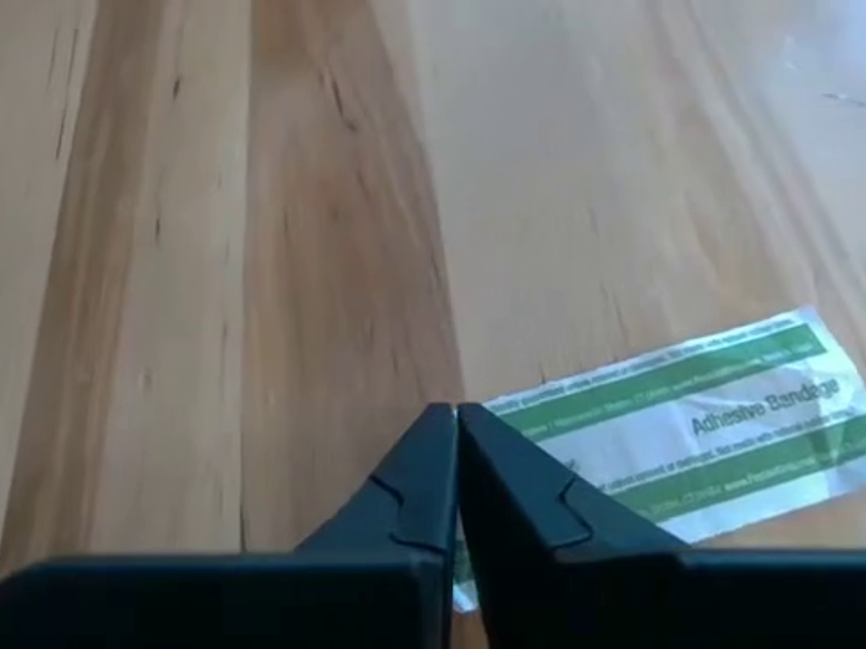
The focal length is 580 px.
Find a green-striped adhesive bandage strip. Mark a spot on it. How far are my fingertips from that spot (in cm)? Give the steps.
Where the fingertips would meet: at (464, 426), depth ≈ 10.9 cm
Green-striped adhesive bandage strip: at (704, 429), depth ≈ 10.5 cm
Forward = object depth - fingertip depth = 10.5 - 10.9 = -0.4 cm
Right of the fingertips ≈ 4.3 cm
Down from the fingertips ≈ 0.0 cm
Distance = √(forward² + right² + down²) = √((-0.4)² + 4.3² + 0.0²) = 4.3 cm
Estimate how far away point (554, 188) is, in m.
0.124
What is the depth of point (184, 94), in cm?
13.3
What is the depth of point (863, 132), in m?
0.130
